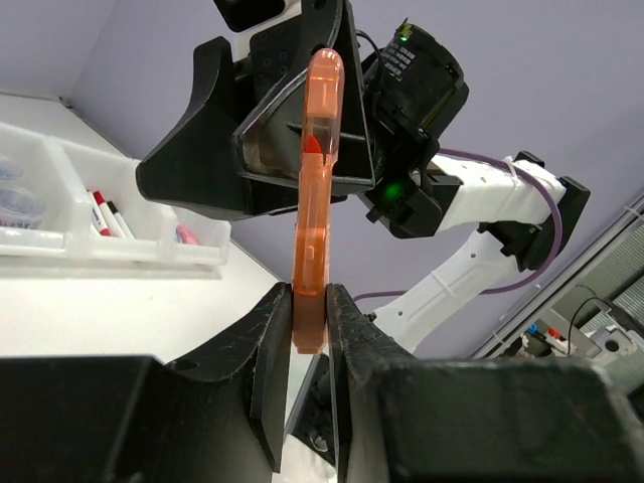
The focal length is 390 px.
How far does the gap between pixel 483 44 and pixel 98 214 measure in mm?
680

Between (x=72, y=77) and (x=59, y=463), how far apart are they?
1015 millimetres

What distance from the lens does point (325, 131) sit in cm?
13.2

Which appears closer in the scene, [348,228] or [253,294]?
[253,294]

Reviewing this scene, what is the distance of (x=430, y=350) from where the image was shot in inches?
33.03

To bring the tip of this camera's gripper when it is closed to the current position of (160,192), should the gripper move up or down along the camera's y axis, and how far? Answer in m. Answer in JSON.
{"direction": "up", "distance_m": 0.038}

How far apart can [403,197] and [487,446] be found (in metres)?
0.285

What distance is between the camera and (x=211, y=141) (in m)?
0.187

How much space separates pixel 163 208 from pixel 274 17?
39.4 centimetres

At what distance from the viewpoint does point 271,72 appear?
0.212m

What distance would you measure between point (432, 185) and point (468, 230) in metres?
0.489

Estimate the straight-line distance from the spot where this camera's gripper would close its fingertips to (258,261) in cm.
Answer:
72.1

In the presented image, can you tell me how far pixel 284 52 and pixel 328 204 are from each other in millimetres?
116

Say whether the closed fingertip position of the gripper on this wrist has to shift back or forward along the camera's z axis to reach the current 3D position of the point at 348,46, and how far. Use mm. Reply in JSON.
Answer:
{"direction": "forward", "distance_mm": 39}

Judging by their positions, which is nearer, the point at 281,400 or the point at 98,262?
the point at 281,400

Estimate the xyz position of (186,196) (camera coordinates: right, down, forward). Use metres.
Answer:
(-0.058, -0.021, 0.166)

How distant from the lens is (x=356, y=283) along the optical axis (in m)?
0.839

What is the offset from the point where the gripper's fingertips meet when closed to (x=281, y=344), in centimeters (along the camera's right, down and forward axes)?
(-0.6, 0.9, -4.6)

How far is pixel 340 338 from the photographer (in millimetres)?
90

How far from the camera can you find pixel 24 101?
2.298ft

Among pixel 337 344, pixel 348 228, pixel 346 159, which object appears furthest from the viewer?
pixel 348 228

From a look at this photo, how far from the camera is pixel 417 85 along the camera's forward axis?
10.16 inches

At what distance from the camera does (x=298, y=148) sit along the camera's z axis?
16.0 centimetres

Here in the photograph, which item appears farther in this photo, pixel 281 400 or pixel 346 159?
pixel 346 159

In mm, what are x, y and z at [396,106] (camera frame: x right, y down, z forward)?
(48, -94, 261)

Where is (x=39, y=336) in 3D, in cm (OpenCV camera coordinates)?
(-27.6, 8.6, 37.6)

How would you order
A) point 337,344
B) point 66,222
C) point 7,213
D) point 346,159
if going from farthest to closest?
point 66,222
point 7,213
point 346,159
point 337,344
